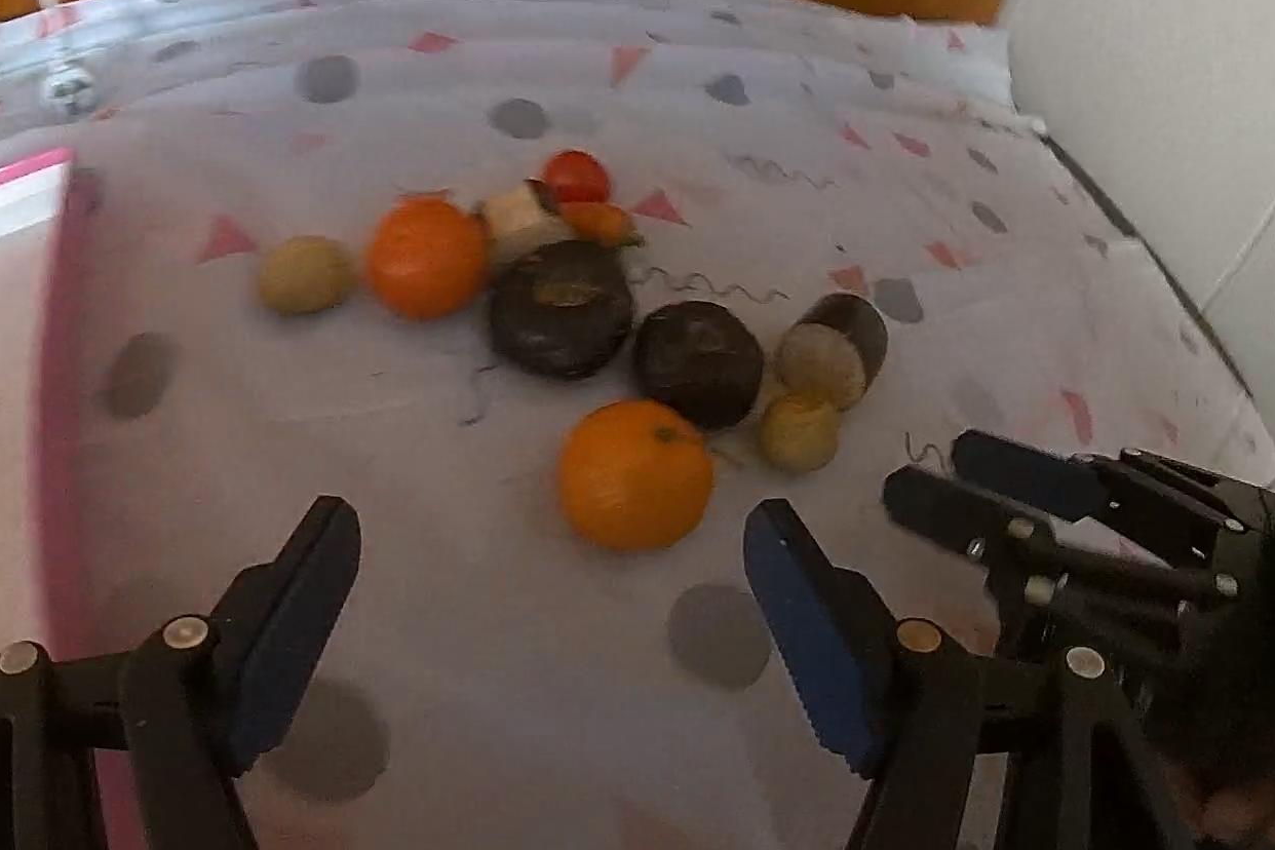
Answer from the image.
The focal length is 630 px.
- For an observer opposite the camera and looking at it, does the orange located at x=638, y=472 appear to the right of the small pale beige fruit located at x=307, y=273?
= no
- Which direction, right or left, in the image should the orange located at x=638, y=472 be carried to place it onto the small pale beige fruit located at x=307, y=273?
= left
